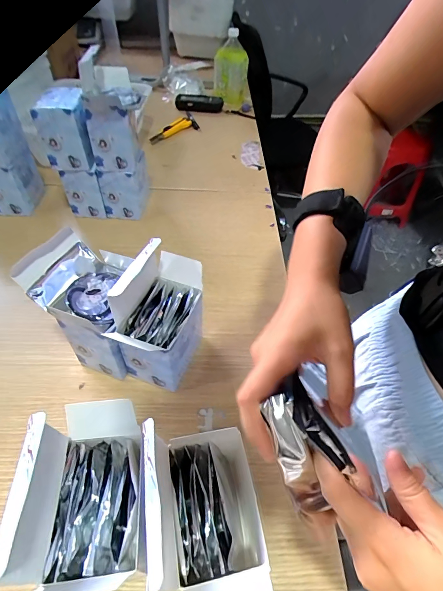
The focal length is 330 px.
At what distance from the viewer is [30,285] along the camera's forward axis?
0.363 metres

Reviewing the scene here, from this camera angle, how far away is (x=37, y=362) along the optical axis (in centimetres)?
45.3

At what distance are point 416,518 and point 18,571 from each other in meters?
0.242

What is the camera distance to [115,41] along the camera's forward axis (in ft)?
5.195

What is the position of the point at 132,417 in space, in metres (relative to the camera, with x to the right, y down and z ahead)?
(-0.078, 0.107, 0.293)

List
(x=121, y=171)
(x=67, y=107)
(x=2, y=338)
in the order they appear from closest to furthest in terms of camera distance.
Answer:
(x=2, y=338) → (x=67, y=107) → (x=121, y=171)

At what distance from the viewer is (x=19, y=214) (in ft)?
2.273

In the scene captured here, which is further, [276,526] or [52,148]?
[52,148]

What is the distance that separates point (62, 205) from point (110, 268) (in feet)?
1.278

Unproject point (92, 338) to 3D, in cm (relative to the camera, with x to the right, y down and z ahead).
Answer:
(-14.8, 4.9, 38.1)

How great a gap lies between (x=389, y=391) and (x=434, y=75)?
260 mm

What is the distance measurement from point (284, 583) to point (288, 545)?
1.17 inches

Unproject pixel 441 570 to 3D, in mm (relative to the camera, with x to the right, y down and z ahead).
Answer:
(115, 144, 174)

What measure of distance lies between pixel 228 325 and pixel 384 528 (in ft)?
1.115

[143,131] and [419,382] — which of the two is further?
[143,131]

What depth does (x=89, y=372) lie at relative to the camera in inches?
17.54

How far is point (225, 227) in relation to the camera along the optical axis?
0.672m

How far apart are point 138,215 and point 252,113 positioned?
639 millimetres

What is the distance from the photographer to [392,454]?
0.210m

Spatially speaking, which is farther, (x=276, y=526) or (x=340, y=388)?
(x=276, y=526)

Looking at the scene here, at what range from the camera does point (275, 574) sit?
1.031 feet

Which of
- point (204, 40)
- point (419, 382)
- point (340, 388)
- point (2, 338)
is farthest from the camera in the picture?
point (204, 40)

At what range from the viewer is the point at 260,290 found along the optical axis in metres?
0.552
